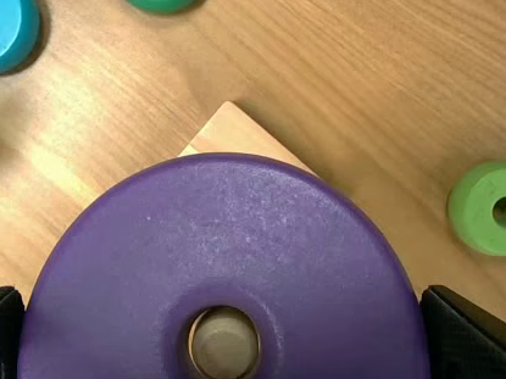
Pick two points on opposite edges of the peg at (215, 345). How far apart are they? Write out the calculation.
Physical size ≈ 1.3 cm
Opposite edges: (188, 345), (259, 345)
Size in pixels = 259 - 188 = 71 px
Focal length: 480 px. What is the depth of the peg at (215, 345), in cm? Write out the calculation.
Depth = focal length * physical size / size in pixels = 480 * 1.3 / 71 = 8.8 cm
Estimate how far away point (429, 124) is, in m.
0.275
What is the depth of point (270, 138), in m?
0.264
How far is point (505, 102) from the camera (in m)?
0.272
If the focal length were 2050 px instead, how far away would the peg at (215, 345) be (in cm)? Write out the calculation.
Depth = focal length * physical size / size in pixels = 2050 * 1.3 / 71 = 37.5 cm
